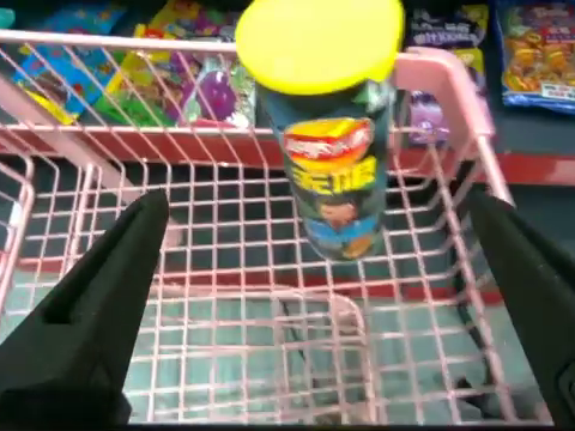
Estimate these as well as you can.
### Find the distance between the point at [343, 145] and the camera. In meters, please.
about 0.189 m

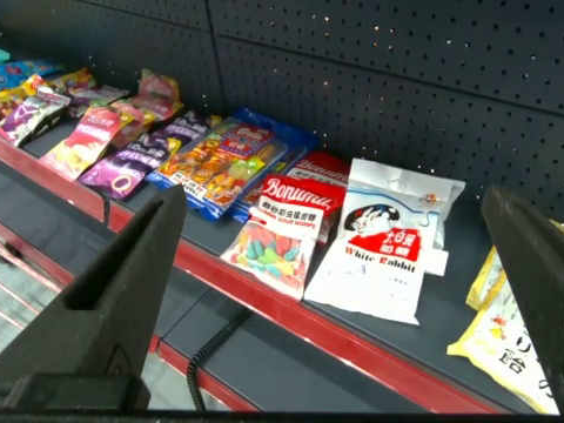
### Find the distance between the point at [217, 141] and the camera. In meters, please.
about 0.676 m

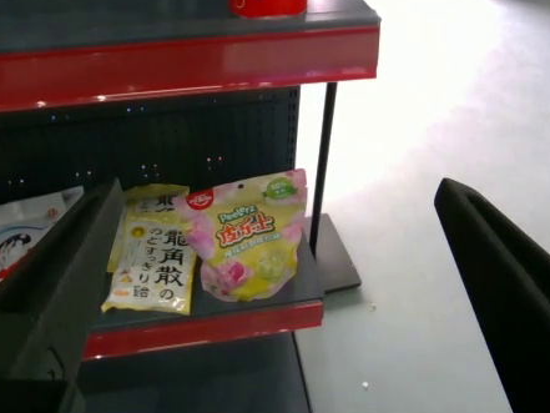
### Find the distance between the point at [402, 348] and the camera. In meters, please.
about 1.102 m

